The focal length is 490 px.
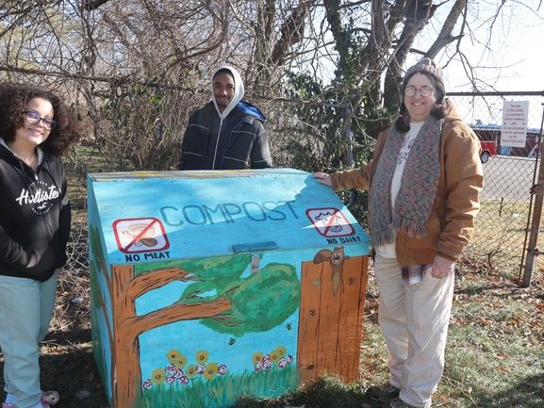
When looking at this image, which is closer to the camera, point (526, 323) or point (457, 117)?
point (457, 117)

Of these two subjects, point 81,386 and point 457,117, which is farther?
point 81,386

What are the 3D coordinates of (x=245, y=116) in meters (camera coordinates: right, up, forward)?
(-0.18, 0.60, 3.38)

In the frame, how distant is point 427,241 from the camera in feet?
7.95

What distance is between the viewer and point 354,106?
5.00 m

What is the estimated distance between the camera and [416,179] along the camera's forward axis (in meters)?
2.41

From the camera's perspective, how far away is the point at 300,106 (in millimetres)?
5059

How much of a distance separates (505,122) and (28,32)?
4638mm

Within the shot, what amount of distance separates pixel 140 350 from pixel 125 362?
0.27 feet

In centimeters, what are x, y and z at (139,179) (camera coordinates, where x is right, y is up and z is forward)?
(-74, 14, 272)

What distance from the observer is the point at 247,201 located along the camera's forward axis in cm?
274

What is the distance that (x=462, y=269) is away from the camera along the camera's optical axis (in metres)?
5.53

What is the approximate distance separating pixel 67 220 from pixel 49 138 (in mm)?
447

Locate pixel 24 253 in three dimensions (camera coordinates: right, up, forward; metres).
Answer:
(-1.15, -0.23, 2.28)

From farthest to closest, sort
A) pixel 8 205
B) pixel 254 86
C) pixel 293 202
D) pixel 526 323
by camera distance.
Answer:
1. pixel 254 86
2. pixel 526 323
3. pixel 293 202
4. pixel 8 205

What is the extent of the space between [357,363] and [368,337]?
0.88 metres

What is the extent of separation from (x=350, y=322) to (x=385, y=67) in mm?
3654

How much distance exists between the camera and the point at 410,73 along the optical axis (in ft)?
8.03

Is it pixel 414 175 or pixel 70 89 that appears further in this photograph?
pixel 70 89

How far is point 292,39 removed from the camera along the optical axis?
18.3 ft

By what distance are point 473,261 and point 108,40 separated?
191 inches

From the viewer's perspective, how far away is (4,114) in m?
2.30

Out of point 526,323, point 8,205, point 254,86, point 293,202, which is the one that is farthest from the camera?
point 254,86
